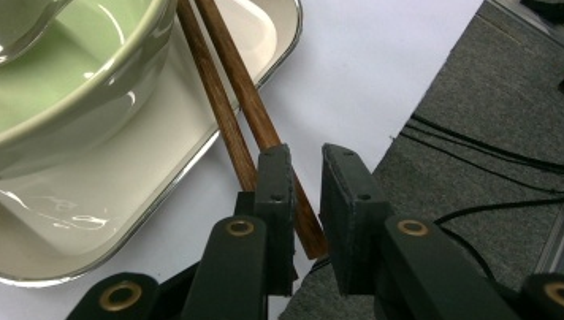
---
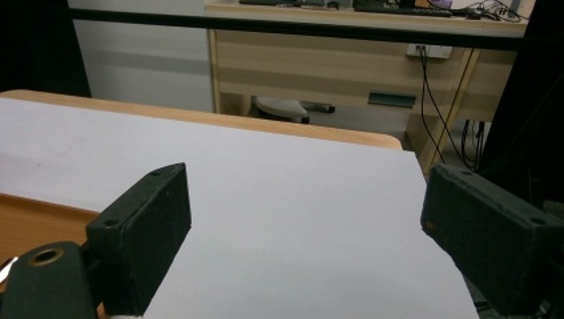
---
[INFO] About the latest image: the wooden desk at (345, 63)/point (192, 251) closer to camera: Point (192, 251).
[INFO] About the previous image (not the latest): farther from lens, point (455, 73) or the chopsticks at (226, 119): Point (455, 73).
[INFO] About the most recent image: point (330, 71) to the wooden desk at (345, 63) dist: 0.075 m.
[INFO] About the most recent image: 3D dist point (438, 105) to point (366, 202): 1.221 m.
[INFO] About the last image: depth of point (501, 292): 0.068 m.
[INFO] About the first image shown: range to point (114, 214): 0.124 m.
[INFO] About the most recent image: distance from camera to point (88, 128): 0.420 m.
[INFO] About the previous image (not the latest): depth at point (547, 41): 0.995 m.
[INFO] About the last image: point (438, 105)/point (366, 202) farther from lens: Point (438, 105).
